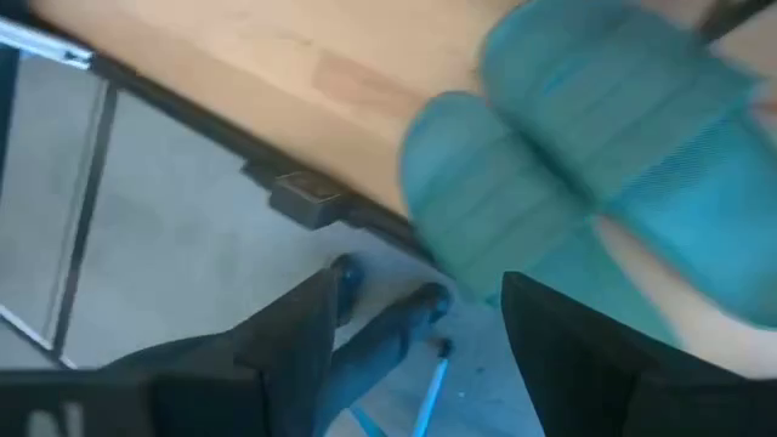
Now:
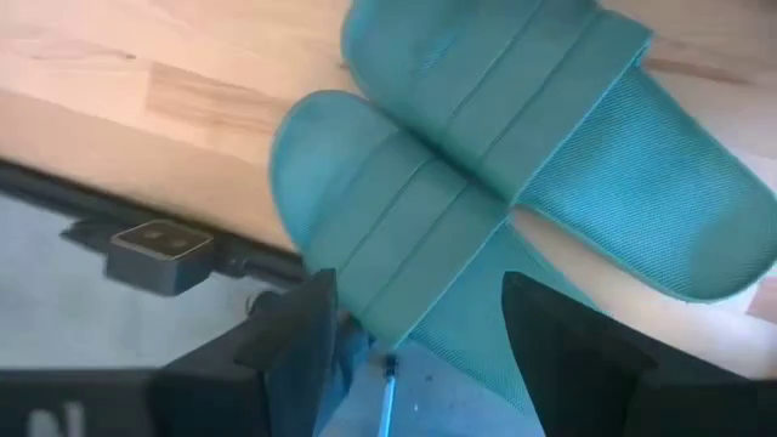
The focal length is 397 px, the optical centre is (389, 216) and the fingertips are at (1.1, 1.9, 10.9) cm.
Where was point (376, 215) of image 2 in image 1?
[480, 197]
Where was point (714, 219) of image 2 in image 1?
out of view
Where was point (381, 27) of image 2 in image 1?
[518, 47]
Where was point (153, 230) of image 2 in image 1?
[302, 178]
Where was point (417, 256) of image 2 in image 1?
[506, 236]
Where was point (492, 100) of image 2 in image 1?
[597, 119]
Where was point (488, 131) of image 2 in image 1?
[587, 145]
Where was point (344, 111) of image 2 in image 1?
[470, 110]
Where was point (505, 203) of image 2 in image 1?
[591, 205]
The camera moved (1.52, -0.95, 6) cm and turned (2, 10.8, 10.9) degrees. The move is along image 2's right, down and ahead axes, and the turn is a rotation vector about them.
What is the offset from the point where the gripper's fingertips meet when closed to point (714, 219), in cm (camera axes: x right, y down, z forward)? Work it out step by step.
Match in image 1: out of view, so can't triangulate
Estimated depth ~ 22.0 cm
Right of the camera ~ 18.2 cm
Down from the camera ~ 0.2 cm
From the fingertips = (right, down, depth) - fingertips = (18.2, 0.2, 22.0) - (1.1, 1.9, 10.9) = (17.1, -1.7, 11.1) cm
Is that point where the fingertips would close? no
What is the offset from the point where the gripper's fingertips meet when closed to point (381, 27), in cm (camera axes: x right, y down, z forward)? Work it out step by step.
Match in image 1: (518, 47)
Lens distortion: small
Without the rotation = (518, 47) rotated by (-2, -10.8, -10.9) degrees = (408, 55)
Disparity in y = 55 - 27 = 28 px
Pixels from centre = 55 - 216 = -161 px
Depth = (focal length * move down - pixels from centre * move ahead) / disparity = (397 * (-0.95) - (-161) * 6) / 28 = (-377.15 - (-966)) / 28 = 588.85 / 28 = 21.0 cm
Right of the camera = (x - centre x) * depth / focal length = (381 - 389) * 21.0 / 397 = -0.4 cm
Down from the camera = (y - centre y) * depth / focal length = (27 - 216) * 21.0 / 397 = -10.0 cm
From the fingertips = (right, down, depth) - fingertips = (-0.4, -10.0, 21.0) - (1.1, 1.9, 10.9) = (-1.5, -11.9, 10.1) cm
Is that point where the fingertips would close? no
